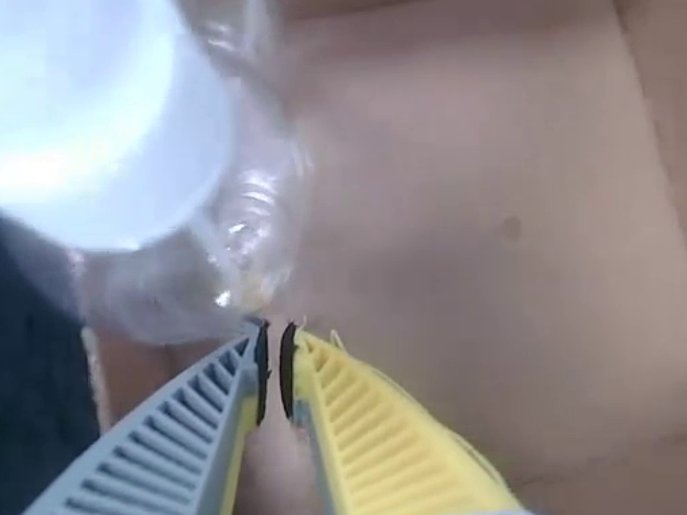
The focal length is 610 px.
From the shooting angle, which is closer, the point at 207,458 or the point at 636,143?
the point at 207,458

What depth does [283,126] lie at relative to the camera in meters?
0.182

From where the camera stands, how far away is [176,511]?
8.2 centimetres

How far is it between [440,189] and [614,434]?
86 millimetres

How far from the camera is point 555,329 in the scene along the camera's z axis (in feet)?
0.590

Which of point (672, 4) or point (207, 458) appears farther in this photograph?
point (672, 4)

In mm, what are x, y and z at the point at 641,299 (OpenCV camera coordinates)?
(88, 12, 184)

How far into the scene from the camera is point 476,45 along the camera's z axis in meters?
0.192

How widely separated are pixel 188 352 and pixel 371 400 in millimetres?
81

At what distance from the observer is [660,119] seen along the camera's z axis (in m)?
0.189

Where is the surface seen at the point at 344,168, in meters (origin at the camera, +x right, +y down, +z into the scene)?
(0.000, -0.027, 0.183)

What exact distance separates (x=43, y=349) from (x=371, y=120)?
11.3 cm

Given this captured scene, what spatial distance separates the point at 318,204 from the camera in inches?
7.09

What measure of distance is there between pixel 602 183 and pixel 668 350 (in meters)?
0.053

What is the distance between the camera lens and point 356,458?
0.310 ft

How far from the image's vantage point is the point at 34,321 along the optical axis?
16.7cm

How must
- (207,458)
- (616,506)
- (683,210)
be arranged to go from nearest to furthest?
(207,458)
(616,506)
(683,210)

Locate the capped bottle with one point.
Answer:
(208, 206)
